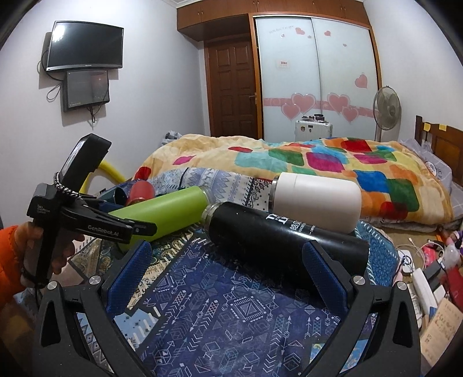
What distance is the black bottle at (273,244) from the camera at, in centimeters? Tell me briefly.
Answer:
The black bottle at (273,244) lies at roughly 17.2 cm from the camera.
